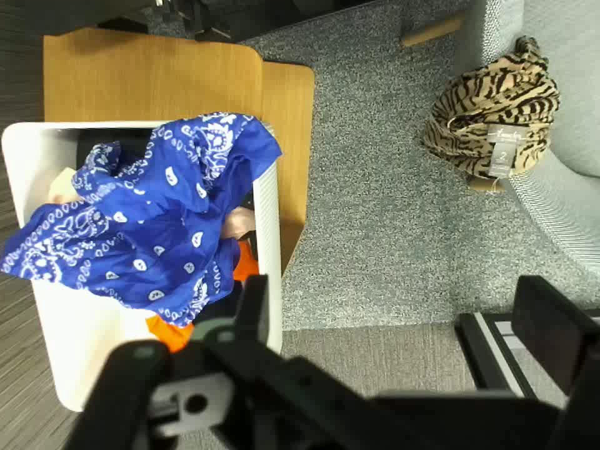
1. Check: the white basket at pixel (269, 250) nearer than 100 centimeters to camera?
Yes.
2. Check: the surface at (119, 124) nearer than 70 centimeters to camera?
Yes.
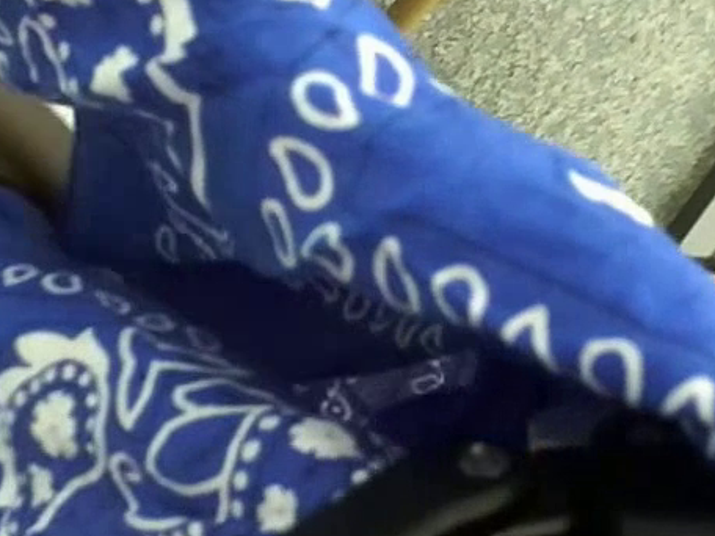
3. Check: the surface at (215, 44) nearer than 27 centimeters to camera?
Yes.
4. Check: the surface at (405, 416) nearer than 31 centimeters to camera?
Yes.
